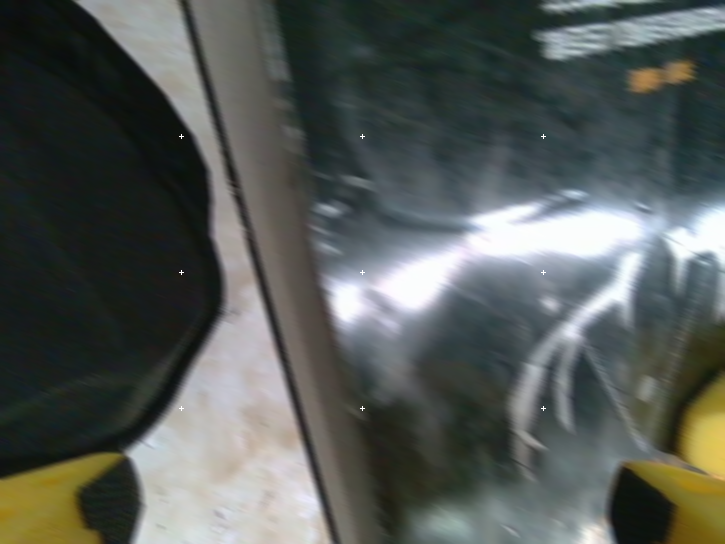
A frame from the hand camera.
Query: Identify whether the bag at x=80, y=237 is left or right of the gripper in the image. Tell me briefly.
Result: Left, no doubt.
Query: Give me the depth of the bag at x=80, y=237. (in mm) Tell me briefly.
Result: Roughly 224 mm.
